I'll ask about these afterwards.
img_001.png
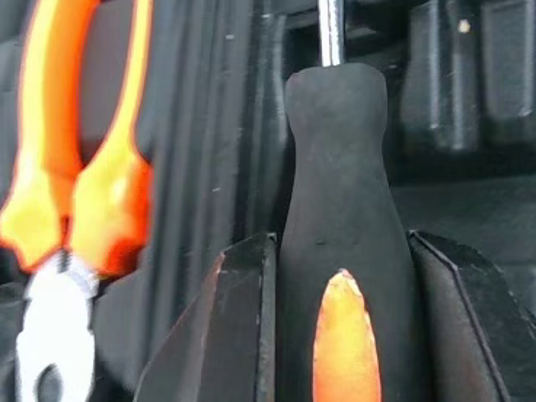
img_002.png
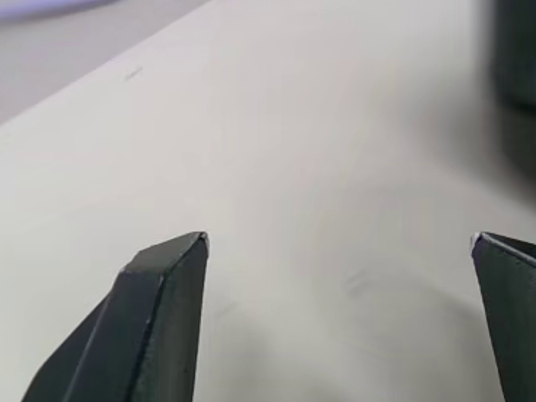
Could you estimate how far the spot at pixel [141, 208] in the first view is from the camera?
125 millimetres.

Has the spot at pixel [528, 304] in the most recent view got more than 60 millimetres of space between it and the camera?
Yep.

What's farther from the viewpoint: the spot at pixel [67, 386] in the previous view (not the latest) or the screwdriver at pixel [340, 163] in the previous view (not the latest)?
The spot at pixel [67, 386] in the previous view (not the latest).

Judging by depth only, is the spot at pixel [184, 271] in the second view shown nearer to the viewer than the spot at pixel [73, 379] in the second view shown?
Nope.

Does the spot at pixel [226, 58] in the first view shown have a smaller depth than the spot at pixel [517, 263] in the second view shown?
Nope.

